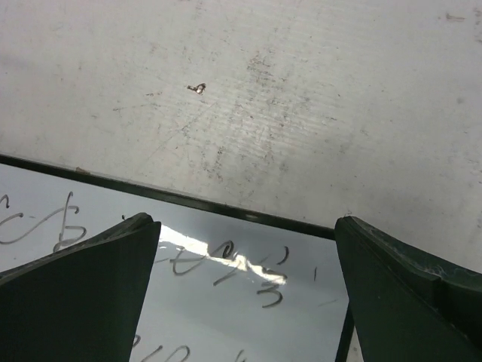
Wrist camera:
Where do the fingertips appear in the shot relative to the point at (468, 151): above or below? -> below
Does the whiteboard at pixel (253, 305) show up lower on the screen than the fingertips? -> yes
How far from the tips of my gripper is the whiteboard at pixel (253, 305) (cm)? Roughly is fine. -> 7cm
